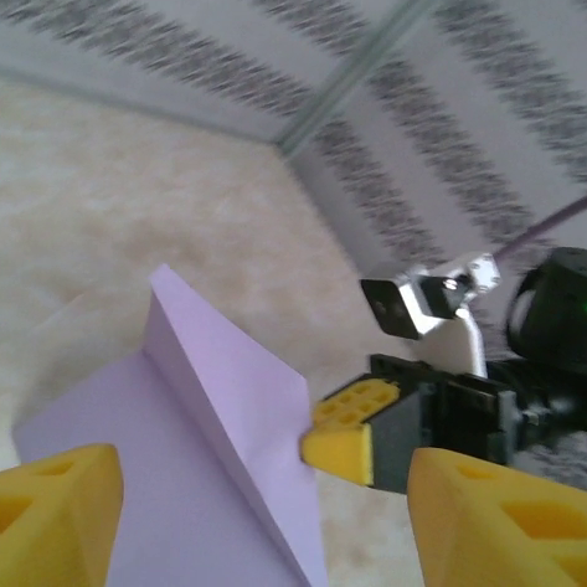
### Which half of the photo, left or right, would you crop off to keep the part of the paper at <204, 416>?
Right.

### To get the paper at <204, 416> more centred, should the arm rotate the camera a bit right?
No.

